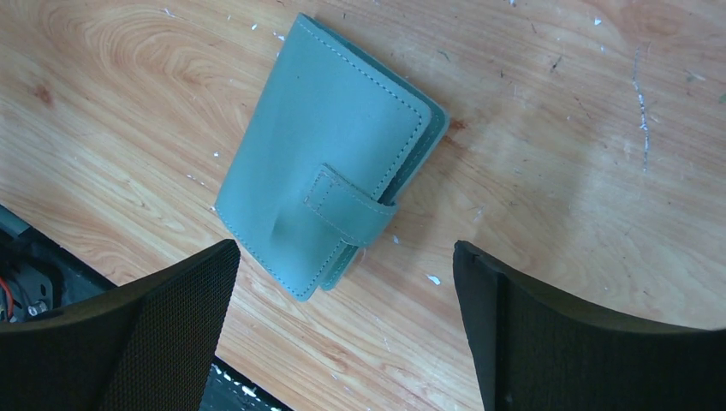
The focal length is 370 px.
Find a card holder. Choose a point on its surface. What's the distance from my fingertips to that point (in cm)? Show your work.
Where the fingertips would meet: at (344, 251), depth ≈ 14.9 cm
Card holder: at (346, 128), depth ≈ 14.1 cm
Forward = object depth - fingertip depth = 14.1 - 14.9 = -0.8 cm
Right of the fingertips ≈ 0.1 cm
Down from the fingertips ≈ -4.8 cm
Straight-line distance = √(forward² + right² + down²) = √((-0.8)² + 0.1² + (-4.8)²) = 4.9 cm
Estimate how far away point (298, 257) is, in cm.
16.3
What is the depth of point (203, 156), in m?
0.206
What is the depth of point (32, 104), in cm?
24.8
